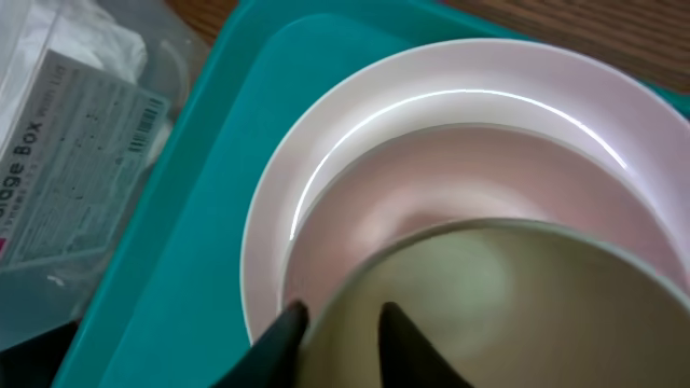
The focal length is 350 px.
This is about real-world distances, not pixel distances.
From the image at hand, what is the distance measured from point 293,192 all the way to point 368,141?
4.1cm

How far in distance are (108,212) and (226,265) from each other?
59 mm

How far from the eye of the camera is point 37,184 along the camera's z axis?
120 millimetres

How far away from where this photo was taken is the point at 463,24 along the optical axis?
0.494ft

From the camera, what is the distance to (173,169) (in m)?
0.175

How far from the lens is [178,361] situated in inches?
7.17

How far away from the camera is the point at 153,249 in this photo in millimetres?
183

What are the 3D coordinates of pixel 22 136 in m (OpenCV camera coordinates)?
(-0.100, -0.018, 0.108)

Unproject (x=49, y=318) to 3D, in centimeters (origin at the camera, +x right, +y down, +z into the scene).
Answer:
(-13.6, 5.8, 16.0)

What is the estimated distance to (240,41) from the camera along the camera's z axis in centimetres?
17.3

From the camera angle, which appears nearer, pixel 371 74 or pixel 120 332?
pixel 371 74

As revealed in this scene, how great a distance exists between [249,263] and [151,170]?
7.2cm

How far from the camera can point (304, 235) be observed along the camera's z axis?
0.504 ft

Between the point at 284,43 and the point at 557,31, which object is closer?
the point at 557,31

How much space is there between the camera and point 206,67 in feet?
0.559

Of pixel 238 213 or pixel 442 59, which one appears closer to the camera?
pixel 442 59

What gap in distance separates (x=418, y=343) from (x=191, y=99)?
0.509 feet

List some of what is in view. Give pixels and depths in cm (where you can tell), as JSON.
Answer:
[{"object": "whitish bowl", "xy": [507, 313]}, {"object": "pale pink plate", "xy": [432, 108], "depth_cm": 15.1}]
